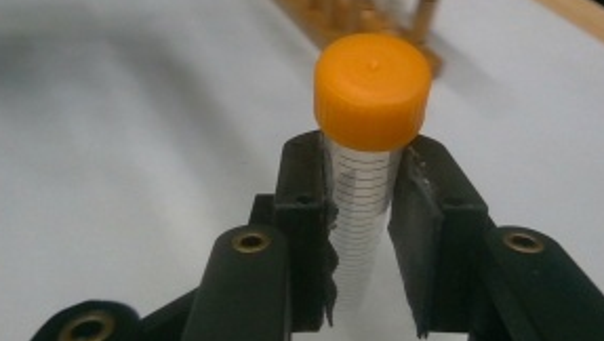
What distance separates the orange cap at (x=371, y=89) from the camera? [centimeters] 6.3
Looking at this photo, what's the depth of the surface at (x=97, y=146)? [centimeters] 28.4
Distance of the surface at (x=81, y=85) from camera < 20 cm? no
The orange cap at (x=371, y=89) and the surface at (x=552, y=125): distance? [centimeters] 30.6
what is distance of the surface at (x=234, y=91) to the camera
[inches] 12.6
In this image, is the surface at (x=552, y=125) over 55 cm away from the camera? no
